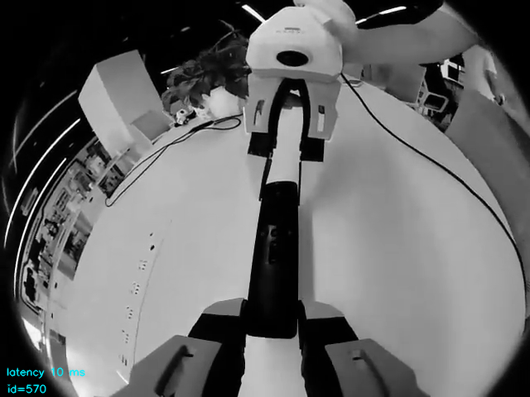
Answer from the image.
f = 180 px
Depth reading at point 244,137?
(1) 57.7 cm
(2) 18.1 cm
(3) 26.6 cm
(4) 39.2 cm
4
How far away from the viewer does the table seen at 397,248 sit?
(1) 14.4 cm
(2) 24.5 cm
1
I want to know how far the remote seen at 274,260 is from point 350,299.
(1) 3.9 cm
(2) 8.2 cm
2
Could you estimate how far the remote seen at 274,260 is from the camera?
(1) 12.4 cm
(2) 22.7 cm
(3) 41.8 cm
1
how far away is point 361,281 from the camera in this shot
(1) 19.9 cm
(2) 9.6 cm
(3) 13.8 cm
3
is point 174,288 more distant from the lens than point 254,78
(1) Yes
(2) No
1
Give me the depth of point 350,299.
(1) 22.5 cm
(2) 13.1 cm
2
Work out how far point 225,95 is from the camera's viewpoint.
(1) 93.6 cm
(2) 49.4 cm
2
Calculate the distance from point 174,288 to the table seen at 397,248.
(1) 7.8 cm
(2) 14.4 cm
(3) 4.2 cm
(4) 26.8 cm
4
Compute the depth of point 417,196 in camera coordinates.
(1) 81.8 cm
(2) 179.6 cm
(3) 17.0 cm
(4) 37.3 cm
3
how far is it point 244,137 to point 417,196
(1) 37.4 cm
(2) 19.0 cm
1
